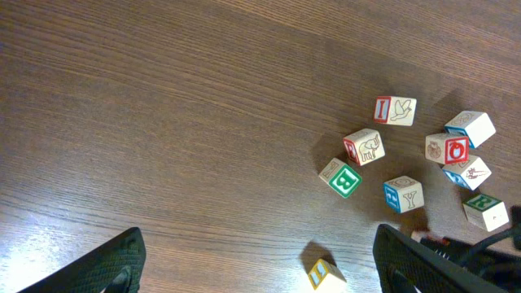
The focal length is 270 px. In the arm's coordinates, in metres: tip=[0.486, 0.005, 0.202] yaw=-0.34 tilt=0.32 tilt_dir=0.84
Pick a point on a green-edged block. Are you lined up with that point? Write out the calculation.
Green-edged block: pixel (346, 180)
Spot straight below the gripper: (237, 147)
Gap right in the image: about 0.118 m
Gap up in the image: about -0.034 m
Image right, in the arm's axes = (cos(yaw), sin(yaw)) = (cos(-0.34), sin(-0.34)) = (0.943, -0.333)
Image up, in the arm's axes = (-sin(yaw), cos(yaw)) = (0.333, 0.943)
Move = gap right * image right + gap up * image up = 0.118 * (0.943, -0.333) + (-0.034) * (0.333, 0.943) = (0.100, -0.071) m
Goal = tip + move = (0.486, 0.005) + (0.100, -0.071) = (0.586, -0.066) m
Length of the move = sqrt(0.100^2 + (-0.071)^2) = 0.123 m
Lined up (within 0.02 m)? 0.123 >= 0.02, so no
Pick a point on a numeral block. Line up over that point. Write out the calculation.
Numeral block: pixel (467, 173)
Spot straight below the gripper: (237, 147)
Gap right in the image: about 0.269 m
Gap up in the image: about -0.030 m
Image right, in the arm's axes = (cos(yaw), sin(yaw)) = (cos(-0.34), sin(-0.34)) = (0.943, -0.333)
Image up, in the arm's axes = (-sin(yaw), cos(yaw)) = (0.333, 0.943)
Move = gap right * image right + gap up * image up = 0.269 * (0.943, -0.333) + (-0.030) * (0.333, 0.943) = (0.244, -0.118) m
Goal = tip + move = (0.486, 0.005) + (0.244, -0.118) = (0.730, -0.113) m
Length of the move = sqrt(0.244^2 + (-0.118)^2) = 0.271 m
Lined up to begin with (within 0.02 m)? 0.271 >= 0.02, so no
